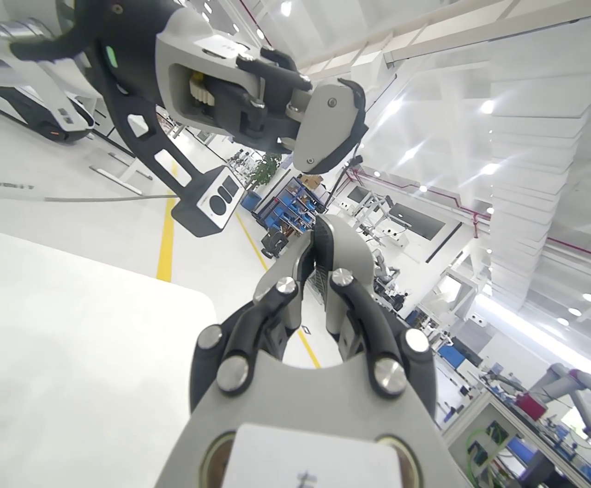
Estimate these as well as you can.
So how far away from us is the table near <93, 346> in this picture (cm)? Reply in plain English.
Relative to the camera, the table near <93, 346> sits at a depth of 32 cm.
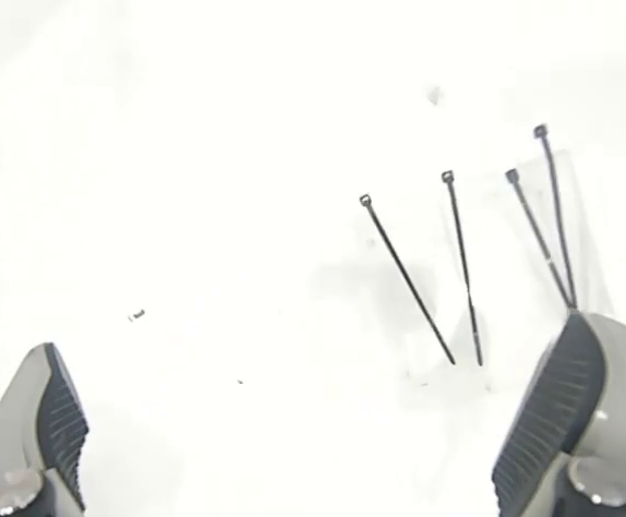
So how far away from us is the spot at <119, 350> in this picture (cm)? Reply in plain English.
Relative to the camera, the spot at <119, 350> sits at a depth of 29 cm.
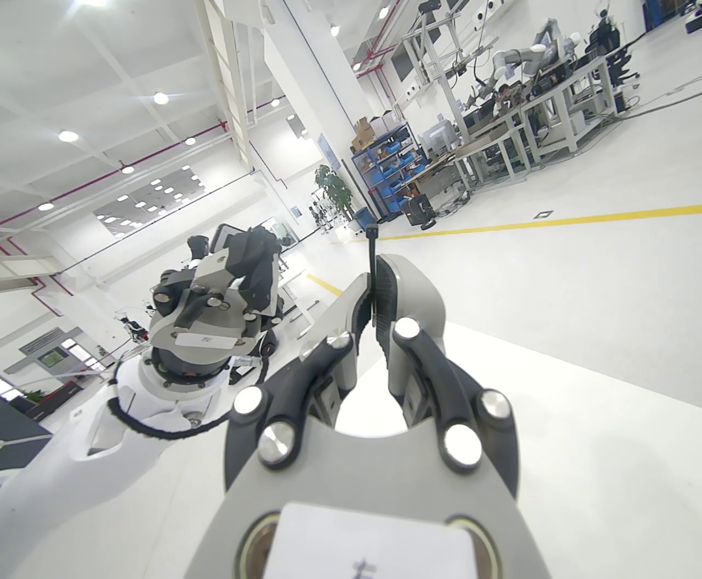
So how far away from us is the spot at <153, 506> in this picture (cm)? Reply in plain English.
Relative to the camera, the spot at <153, 506> sits at a depth of 171 cm.
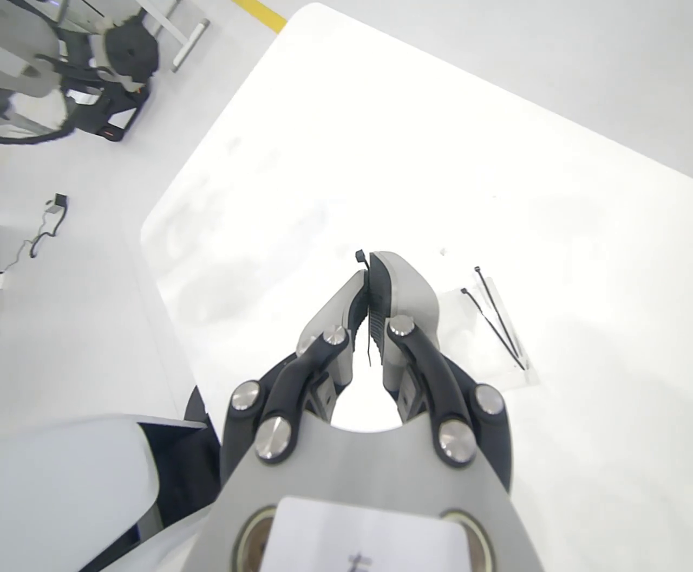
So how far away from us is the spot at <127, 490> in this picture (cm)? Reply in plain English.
Relative to the camera, the spot at <127, 490> sits at a depth of 31 cm.
